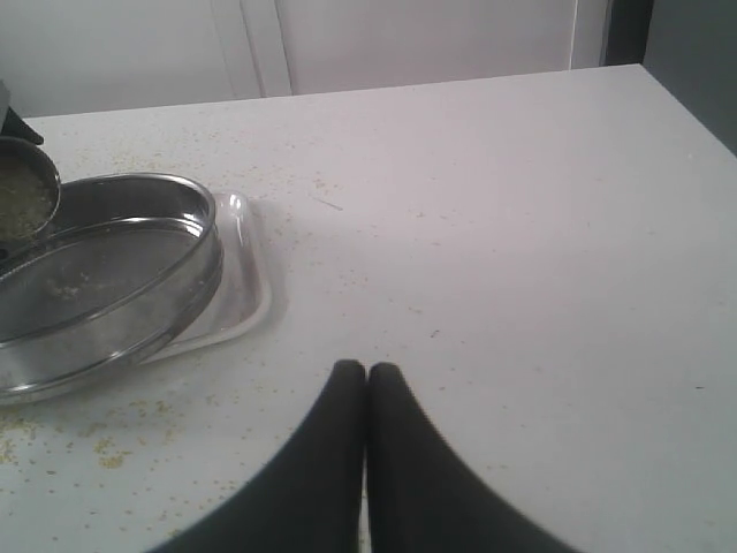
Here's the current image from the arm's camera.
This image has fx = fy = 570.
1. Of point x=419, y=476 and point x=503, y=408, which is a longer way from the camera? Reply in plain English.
From the camera's viewpoint, the farther of point x=419, y=476 and point x=503, y=408 is point x=503, y=408.
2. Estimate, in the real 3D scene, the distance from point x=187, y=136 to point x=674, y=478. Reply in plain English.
The estimated distance from point x=674, y=478 to point x=187, y=136 is 56.1 cm.
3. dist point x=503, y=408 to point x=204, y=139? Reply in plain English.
The Euclidean distance from point x=503, y=408 to point x=204, y=139 measures 46.0 cm.
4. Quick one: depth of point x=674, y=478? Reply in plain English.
Looking through the camera, point x=674, y=478 is about 26.6 cm away.
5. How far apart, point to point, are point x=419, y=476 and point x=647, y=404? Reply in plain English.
The direct distance between point x=419, y=476 and point x=647, y=404 works out to 26.8 cm.
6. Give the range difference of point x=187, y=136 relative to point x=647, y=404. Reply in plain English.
Seen from the camera, point x=187, y=136 lies further off than point x=647, y=404 by about 34.1 cm.
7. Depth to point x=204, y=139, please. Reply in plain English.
The picture puts point x=204, y=139 at a depth of 62.9 cm.
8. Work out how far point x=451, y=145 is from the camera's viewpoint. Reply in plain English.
The distance from the camera to point x=451, y=145 is 55.1 cm.
